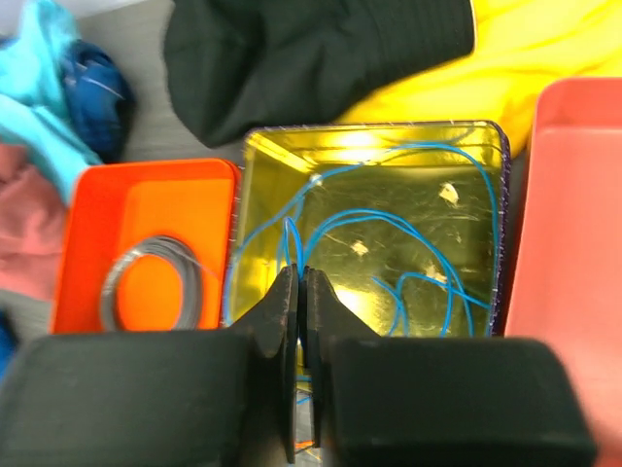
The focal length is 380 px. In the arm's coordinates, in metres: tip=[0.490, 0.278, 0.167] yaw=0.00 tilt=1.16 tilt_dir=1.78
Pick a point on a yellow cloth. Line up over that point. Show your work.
Yellow cloth: at (535, 43)
Going straight down, the gripper lands at: (390, 299)
Error right in the image ~ 0.104 m
Error up in the image ~ 0.147 m
Image right, in the arm's axes = (cos(yaw), sin(yaw)) = (cos(0.00), sin(0.00)) = (1.000, 0.000)
Image up, in the arm's axes = (-sin(yaw), cos(yaw)) = (0.000, 1.000)
Move = error right * image right + error up * image up = 0.104 * (1.000, 0.000) + 0.147 * (0.000, 1.000) = (0.104, 0.147) m
New position = tip + move = (0.490, 0.278) + (0.104, 0.147) = (0.594, 0.425) m
Length of the move = sqrt(0.104**2 + 0.147**2) = 0.180 m
Lined up to begin with (within 0.02 m)? 0.180 >= 0.02, so no
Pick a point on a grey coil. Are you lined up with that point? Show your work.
Grey coil: at (162, 247)
Going straight down, the gripper lands at: (390, 299)
Error right in the image ~ -0.213 m
Error up in the image ~ 0.052 m
Image right, in the arm's axes = (cos(yaw), sin(yaw)) = (cos(0.00), sin(0.00)) = (1.000, 0.000)
Image up, in the arm's axes = (-sin(yaw), cos(yaw)) = (0.000, 1.000)
Move = error right * image right + error up * image up = -0.213 * (1.000, 0.000) + 0.052 * (0.000, 1.000) = (-0.213, 0.052) m
New position = tip + move = (0.490, 0.278) + (-0.213, 0.052) = (0.277, 0.330) m
Length of the move = sqrt((-0.213)**2 + 0.052**2) = 0.219 m
Lined up (within 0.02 m)? 0.219 >= 0.02, so no
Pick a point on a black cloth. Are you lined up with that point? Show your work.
Black cloth: at (251, 63)
Going straight down, the gripper lands at: (390, 299)
Error right in the image ~ -0.086 m
Error up in the image ~ 0.178 m
Image right, in the arm's axes = (cos(yaw), sin(yaw)) = (cos(0.00), sin(0.00)) = (1.000, 0.000)
Image up, in the arm's axes = (-sin(yaw), cos(yaw)) = (0.000, 1.000)
Move = error right * image right + error up * image up = -0.086 * (1.000, 0.000) + 0.178 * (0.000, 1.000) = (-0.086, 0.178) m
New position = tip + move = (0.490, 0.278) + (-0.086, 0.178) = (0.404, 0.456) m
Length of the move = sqrt((-0.086)**2 + 0.178**2) = 0.198 m
Lined up (within 0.02 m)? 0.198 >= 0.02, so no
